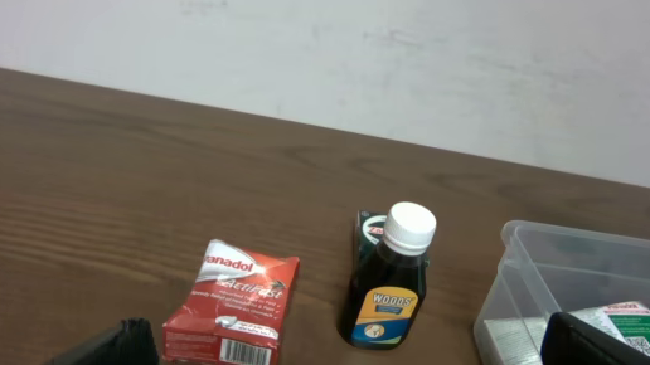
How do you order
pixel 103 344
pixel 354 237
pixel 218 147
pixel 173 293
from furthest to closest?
pixel 218 147 → pixel 354 237 → pixel 173 293 → pixel 103 344

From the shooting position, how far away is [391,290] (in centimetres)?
25.8

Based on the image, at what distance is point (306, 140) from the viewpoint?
0.56 meters

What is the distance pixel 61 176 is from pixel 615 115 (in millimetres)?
705

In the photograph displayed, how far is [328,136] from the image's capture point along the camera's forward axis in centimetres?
59.0

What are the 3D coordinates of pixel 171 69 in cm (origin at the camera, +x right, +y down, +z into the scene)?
(-21.1, -15.6, 57.5)

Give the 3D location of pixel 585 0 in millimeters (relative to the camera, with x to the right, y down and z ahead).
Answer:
(326, -228, 501)

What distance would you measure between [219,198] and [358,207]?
14.7 cm

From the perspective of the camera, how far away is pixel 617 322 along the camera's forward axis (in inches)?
10.53

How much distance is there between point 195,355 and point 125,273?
3.95 inches

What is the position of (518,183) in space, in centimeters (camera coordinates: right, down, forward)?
(27.7, 0.1, 57.5)

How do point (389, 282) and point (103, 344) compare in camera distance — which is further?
point (389, 282)

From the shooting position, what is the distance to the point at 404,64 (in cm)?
55.5

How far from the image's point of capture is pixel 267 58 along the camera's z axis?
55.9 cm

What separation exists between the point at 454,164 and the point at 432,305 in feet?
0.97

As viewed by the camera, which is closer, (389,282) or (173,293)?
(389,282)

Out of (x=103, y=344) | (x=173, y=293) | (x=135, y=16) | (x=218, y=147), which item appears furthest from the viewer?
(x=135, y=16)

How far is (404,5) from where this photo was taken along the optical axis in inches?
20.31

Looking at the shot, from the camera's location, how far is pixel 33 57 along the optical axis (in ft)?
1.89

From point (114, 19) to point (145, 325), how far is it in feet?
1.85

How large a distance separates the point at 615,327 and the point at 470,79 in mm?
381

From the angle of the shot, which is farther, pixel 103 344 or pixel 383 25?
pixel 383 25

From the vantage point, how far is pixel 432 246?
413mm
